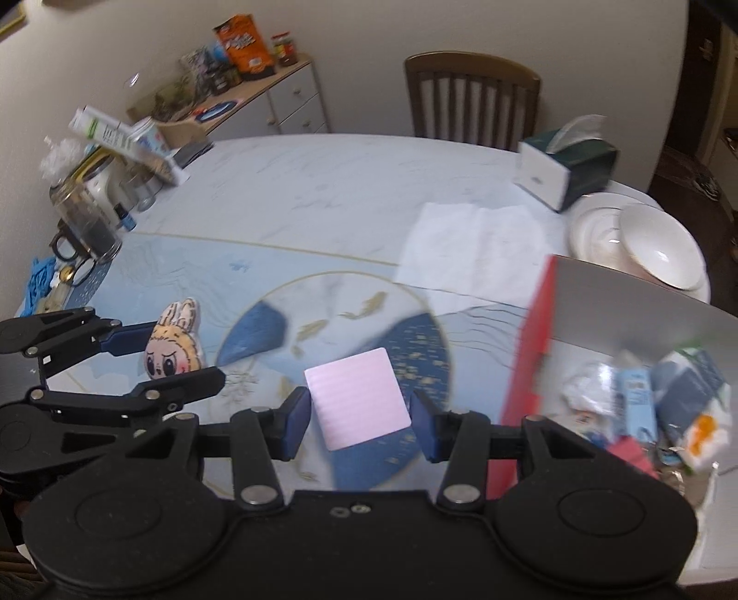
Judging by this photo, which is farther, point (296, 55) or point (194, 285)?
point (296, 55)

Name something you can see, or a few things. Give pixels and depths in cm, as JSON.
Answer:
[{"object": "round blue-and-gold motif", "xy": [323, 323], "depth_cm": 35.6}]

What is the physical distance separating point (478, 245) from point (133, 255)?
0.555 metres

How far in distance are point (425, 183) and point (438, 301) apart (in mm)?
209

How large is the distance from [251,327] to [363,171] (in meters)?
0.300

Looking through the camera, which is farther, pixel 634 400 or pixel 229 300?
pixel 229 300

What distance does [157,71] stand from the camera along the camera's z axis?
726 mm

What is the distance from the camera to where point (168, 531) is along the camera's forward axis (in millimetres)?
41

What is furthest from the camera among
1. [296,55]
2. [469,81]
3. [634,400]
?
[296,55]

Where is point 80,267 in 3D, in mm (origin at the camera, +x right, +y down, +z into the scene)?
(-586, -101, 537)

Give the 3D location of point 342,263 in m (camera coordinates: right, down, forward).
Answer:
(-0.022, -0.060, 0.399)

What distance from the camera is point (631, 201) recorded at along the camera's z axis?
0.319 metres

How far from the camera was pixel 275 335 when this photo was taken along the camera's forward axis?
357mm

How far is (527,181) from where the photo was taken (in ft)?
1.353

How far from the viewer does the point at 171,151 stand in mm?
745

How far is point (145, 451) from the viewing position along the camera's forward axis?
0.069 meters

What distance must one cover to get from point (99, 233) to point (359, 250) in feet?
1.607

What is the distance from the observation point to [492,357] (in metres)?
0.303
